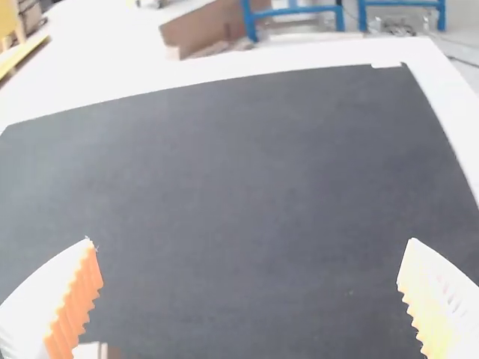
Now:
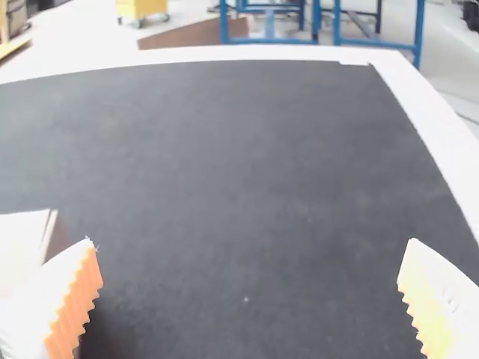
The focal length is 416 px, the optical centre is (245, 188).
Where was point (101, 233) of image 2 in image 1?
[151, 321]
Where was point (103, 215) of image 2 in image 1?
[150, 298]
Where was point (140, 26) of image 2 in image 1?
[160, 6]
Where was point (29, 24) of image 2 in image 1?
[45, 19]
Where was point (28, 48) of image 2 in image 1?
[47, 45]
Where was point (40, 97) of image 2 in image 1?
[63, 139]
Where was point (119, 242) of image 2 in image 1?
[170, 331]
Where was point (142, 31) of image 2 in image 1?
[163, 12]
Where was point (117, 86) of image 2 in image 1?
[142, 119]
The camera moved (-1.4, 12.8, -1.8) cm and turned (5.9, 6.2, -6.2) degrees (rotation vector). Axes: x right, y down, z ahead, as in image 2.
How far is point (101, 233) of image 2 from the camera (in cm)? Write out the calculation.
Same point in image 1: (151, 321)
Lens distortion: too large to triangulate
Depth by eye ≈ 41.6 cm
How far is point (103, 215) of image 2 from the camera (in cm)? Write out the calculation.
Same point in image 1: (150, 298)
Lens distortion: too large to triangulate
Depth by eye ≈ 44.2 cm
